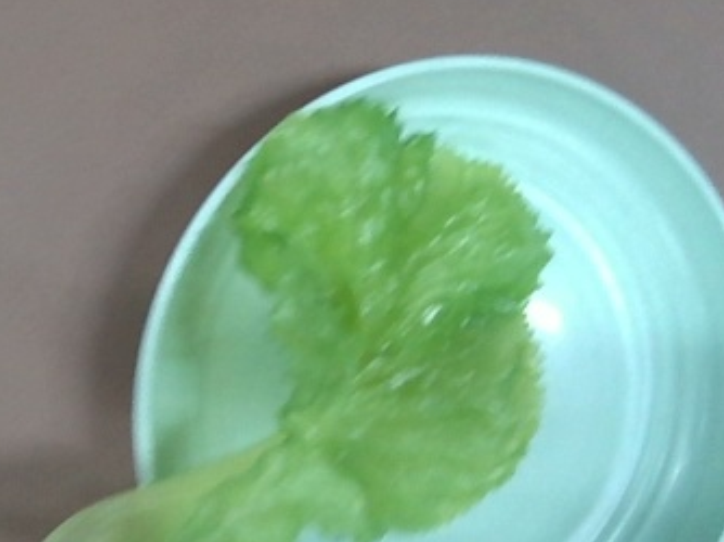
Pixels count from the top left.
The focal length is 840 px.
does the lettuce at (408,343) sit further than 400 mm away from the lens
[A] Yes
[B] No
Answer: B
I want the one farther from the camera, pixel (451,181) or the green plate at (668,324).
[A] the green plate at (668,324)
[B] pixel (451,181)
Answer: A
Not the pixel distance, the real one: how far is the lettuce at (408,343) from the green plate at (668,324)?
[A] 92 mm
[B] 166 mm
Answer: A
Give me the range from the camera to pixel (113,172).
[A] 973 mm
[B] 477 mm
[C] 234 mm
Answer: C
